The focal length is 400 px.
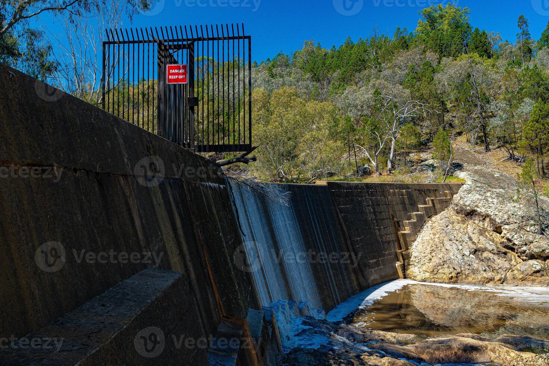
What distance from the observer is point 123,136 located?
288cm

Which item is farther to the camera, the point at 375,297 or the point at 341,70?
the point at 341,70

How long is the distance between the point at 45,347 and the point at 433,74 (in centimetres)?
5224

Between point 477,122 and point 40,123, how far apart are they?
147 feet

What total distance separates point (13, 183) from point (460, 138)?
46.3 metres

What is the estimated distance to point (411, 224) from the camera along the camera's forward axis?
18.1 metres

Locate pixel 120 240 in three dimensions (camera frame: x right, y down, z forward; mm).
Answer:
(-950, 354, 2482)

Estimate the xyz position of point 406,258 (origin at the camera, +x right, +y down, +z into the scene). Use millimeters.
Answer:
(5735, 3260, 17391)

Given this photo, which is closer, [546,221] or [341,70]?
[546,221]

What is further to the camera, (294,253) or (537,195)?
(537,195)

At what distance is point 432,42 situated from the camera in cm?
6325

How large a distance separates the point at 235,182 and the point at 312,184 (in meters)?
6.22

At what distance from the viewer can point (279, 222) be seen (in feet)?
32.4

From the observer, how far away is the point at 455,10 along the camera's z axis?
72375 millimetres

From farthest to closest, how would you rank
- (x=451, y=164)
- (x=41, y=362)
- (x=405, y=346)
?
(x=451, y=164) > (x=405, y=346) > (x=41, y=362)

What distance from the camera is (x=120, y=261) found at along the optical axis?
2.40 m

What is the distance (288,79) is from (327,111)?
2428 cm

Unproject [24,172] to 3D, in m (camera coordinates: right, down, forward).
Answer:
(-1.12, -0.05, 1.79)

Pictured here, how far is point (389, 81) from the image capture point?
46.5m

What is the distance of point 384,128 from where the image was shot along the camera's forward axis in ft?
128

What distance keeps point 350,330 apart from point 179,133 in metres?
5.83

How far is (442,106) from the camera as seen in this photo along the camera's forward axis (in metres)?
43.8

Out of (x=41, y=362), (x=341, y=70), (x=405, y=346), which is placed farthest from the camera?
(x=341, y=70)
